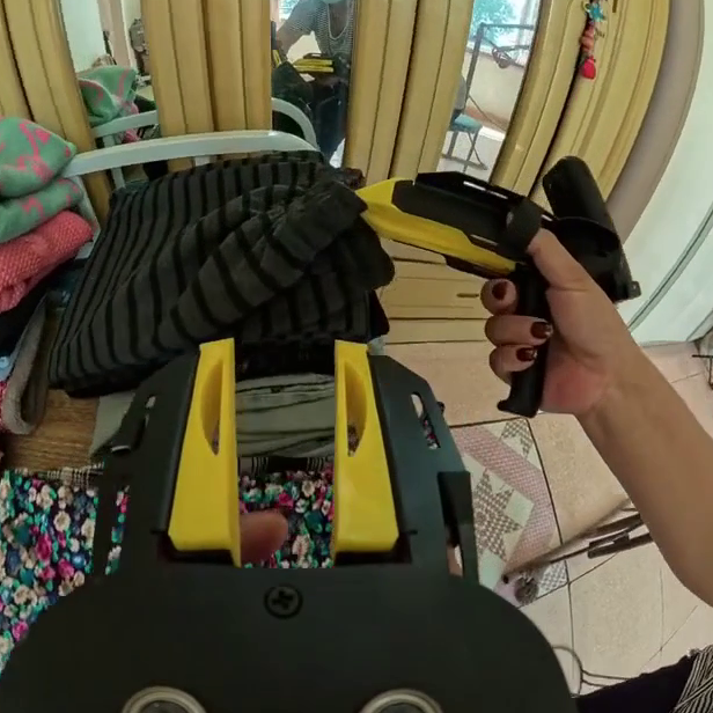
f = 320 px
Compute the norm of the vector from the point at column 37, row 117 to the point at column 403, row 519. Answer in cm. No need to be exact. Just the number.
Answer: 111
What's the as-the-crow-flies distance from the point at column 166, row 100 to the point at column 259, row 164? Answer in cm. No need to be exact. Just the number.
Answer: 41
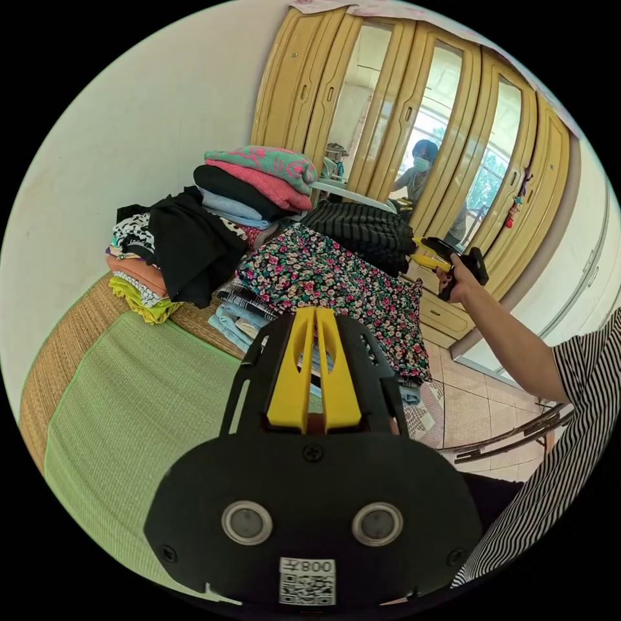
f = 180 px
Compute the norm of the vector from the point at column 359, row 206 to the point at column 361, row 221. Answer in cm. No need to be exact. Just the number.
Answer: 25
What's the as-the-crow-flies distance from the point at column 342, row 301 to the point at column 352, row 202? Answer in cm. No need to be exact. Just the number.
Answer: 89
